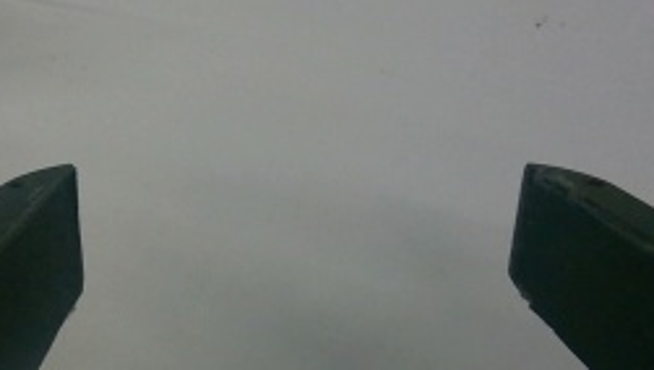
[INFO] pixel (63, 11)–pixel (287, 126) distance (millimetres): 122
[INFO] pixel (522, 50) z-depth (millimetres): 200
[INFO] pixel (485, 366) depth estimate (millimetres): 141
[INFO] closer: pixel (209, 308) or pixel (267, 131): pixel (209, 308)
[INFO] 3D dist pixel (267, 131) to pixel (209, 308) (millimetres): 62
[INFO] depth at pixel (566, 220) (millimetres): 88
